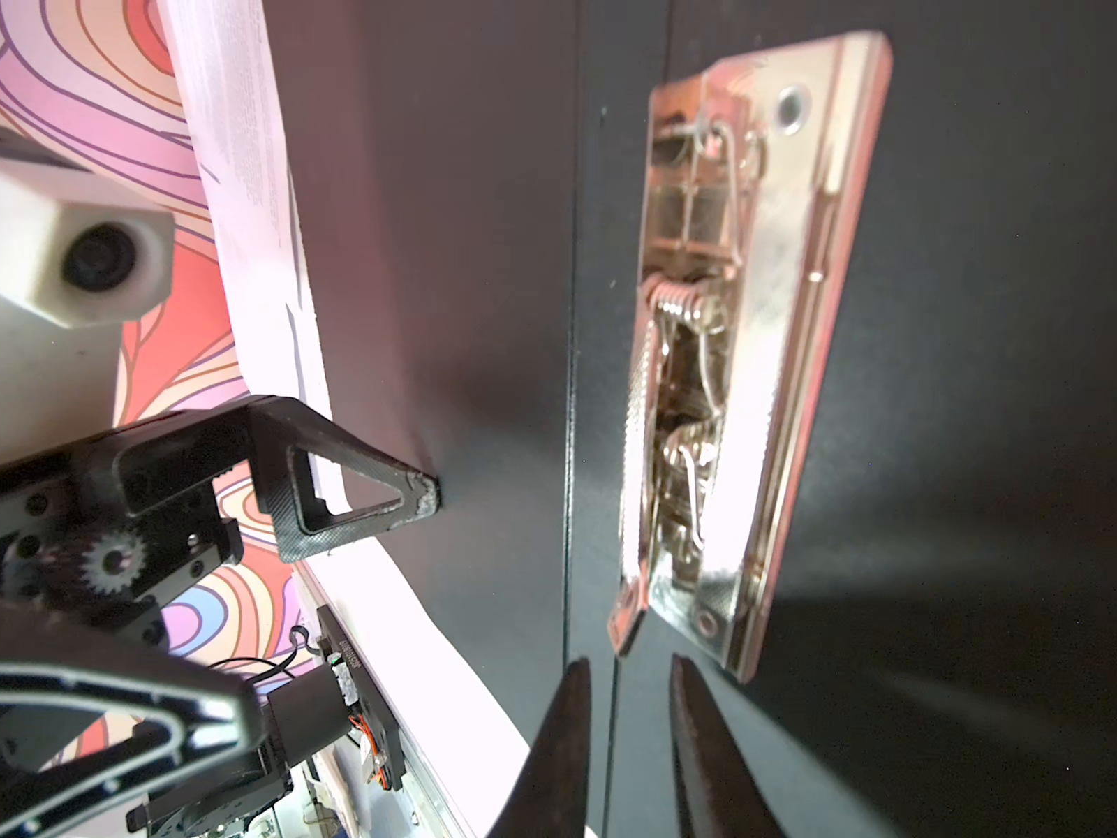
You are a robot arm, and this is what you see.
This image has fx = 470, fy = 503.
The metal clip — depth? A rough figure will do.
0.08 metres.
How long does the metal clip measure from end to end? A rough figure will do.
0.10 metres.
How much jaw opening does the metal clip require? A rough figure will do.
0.03 metres.
